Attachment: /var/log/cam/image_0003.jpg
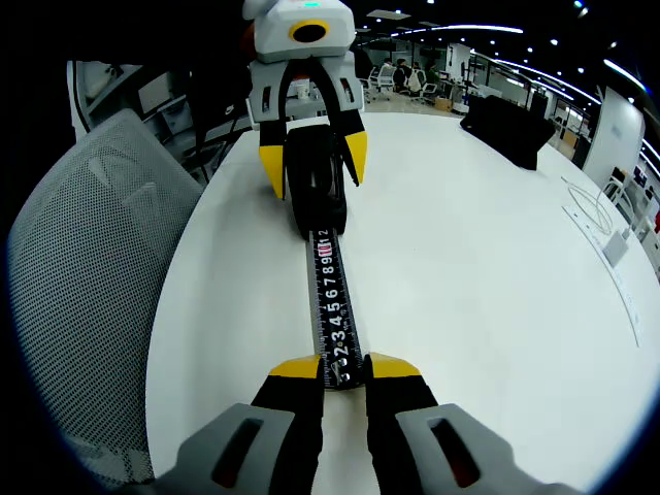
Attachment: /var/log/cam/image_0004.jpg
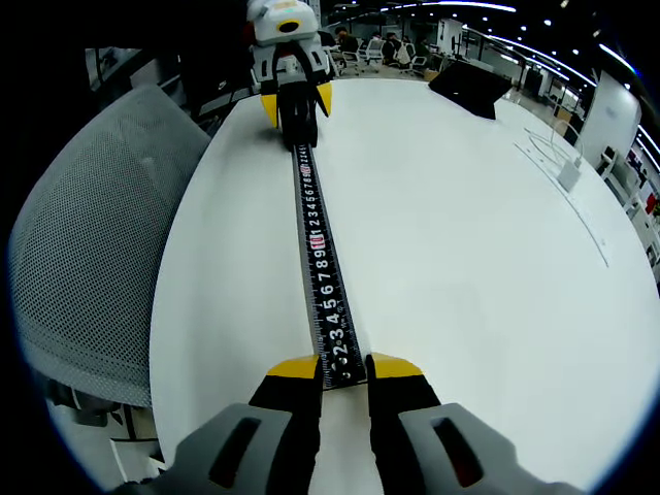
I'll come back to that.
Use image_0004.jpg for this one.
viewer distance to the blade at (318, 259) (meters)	0.159
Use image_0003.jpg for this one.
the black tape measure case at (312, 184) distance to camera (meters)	0.155
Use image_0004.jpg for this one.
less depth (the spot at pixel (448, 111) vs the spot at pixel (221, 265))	spot at pixel (221, 265)
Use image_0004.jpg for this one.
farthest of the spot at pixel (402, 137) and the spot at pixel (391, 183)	spot at pixel (402, 137)
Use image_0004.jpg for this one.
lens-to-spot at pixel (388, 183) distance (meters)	0.216
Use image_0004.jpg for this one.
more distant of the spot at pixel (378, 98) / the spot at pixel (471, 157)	spot at pixel (378, 98)
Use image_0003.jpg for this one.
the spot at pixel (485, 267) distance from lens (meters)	0.162
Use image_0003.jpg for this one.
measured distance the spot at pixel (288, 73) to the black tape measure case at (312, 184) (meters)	0.106
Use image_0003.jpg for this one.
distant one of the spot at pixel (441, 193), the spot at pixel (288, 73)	spot at pixel (441, 193)
